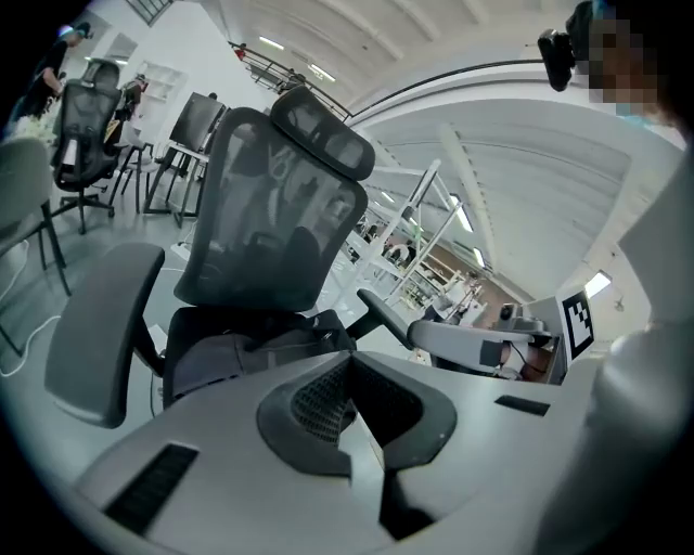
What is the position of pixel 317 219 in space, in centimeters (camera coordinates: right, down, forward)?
(-9.7, -17.7, 50.9)

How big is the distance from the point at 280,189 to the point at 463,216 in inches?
138.25

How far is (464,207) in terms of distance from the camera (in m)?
2.69

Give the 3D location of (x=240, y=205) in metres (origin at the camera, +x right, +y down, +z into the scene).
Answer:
(-0.273, -0.176, 0.359)

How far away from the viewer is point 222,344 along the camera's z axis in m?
0.23

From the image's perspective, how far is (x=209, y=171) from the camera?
278mm

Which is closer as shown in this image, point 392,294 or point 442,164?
point 392,294

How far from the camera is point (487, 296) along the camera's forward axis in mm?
4179

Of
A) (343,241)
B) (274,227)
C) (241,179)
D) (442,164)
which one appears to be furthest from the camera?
(442,164)

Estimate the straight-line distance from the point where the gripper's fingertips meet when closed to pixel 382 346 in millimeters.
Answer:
2433

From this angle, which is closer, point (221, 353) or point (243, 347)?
point (221, 353)

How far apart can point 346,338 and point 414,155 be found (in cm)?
341.4

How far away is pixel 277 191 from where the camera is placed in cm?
40.1

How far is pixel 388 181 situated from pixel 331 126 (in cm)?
162.2

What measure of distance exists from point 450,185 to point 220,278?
365.8 cm

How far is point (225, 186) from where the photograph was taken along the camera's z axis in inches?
12.46

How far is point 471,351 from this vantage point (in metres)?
0.10

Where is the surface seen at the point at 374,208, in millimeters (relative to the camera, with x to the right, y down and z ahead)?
(263, -632, 1507)

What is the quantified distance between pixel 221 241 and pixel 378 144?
12.320ft

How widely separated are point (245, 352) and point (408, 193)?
81.16 inches

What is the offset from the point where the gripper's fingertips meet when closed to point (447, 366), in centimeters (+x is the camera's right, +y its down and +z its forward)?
(7.8, 2.6, 0.7)

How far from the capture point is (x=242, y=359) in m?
0.23

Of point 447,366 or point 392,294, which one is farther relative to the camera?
point 392,294

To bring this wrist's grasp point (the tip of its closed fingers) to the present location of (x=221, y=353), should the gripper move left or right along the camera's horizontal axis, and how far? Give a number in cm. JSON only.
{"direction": "left", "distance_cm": 21.0}

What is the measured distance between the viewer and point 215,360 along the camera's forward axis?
20.2cm

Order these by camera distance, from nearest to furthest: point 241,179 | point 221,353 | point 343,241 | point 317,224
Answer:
1. point 221,353
2. point 241,179
3. point 317,224
4. point 343,241

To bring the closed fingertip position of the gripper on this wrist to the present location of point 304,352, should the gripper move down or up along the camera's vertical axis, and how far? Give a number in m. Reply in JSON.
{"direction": "down", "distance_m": 0.159}
